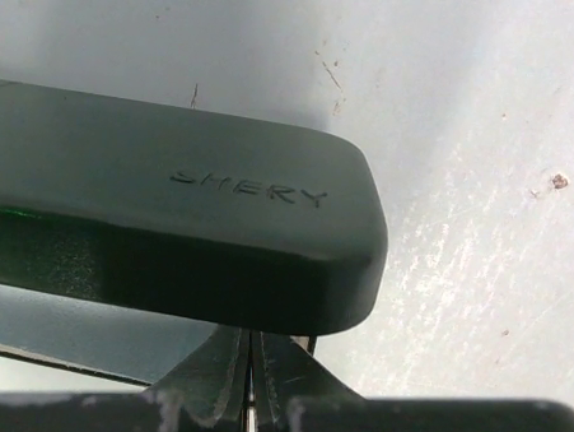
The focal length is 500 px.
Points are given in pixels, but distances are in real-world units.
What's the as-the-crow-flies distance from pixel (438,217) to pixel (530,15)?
56mm.
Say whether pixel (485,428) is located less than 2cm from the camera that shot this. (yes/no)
No.
